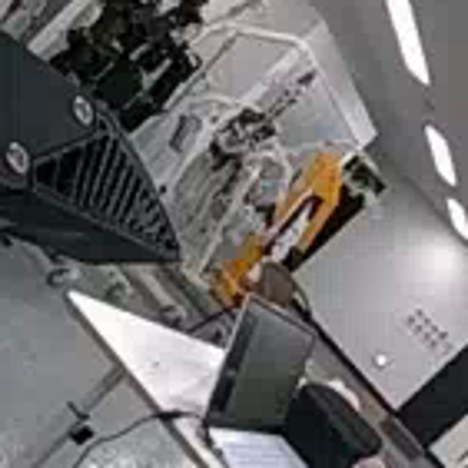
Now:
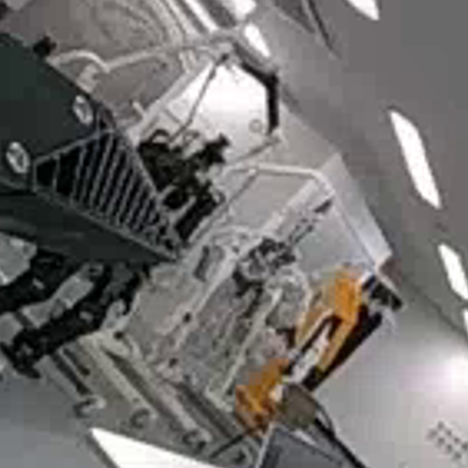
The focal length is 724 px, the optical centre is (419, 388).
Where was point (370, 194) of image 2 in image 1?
[355, 66]
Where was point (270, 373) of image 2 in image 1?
[248, 253]
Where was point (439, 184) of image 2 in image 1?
[429, 57]
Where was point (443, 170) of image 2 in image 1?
[433, 47]
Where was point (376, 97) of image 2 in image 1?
out of view
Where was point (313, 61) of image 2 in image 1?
out of view
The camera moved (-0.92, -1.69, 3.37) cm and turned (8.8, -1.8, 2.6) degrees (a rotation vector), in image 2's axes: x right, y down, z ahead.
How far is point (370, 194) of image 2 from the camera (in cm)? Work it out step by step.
In image 1: (355, 66)
Lens distortion: small
Without the rotation = (355, 66) rotated by (-8.8, 1.8, -2.6) degrees = (369, 195)
Shift in x = 369 - 370 = -1 px, too small to triangulate
Estimated depth ~ 812.3 cm
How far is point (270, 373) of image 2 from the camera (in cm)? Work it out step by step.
In image 1: (248, 253)
Lens distortion: small
Without the rotation = (248, 253) rotated by (-8.8, 1.8, -2.6) degrees = (271, 373)
Shift in x = 271 - 270 = 1 px, too small to triangulate
Estimated depth ~ 679.6 cm
